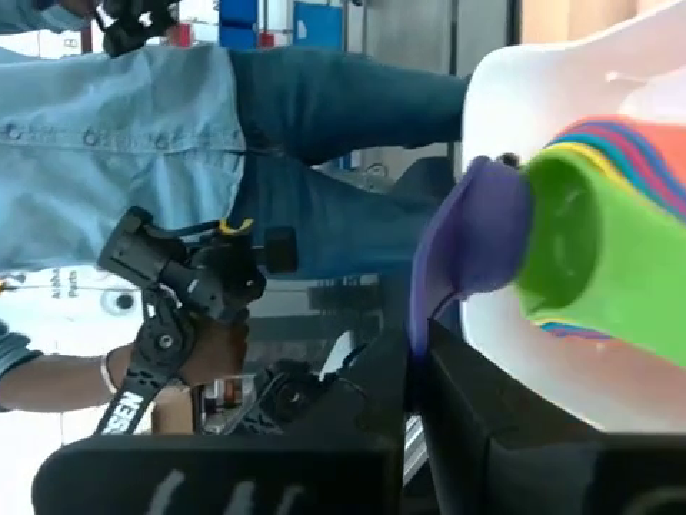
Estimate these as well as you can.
Looking at this photo, is the point at 180,354 or the point at 513,345 farther from where the picture was taken?

The point at 180,354.

How far does the point at 676,150 lie from the point of view of this shot? (in cm) Roughly is fine.

Approximately 14 centimeters.

The point at 676,150 is how far from the point at 545,279? (in cm) Roughly is fine.

Approximately 6 centimeters.

Out of the point at 336,35 and the point at 277,409, which one is the farther away?

The point at 336,35.

Distance of the point at 545,279 from the lens? (in cm) Roughly is fine.

Approximately 16 centimeters.

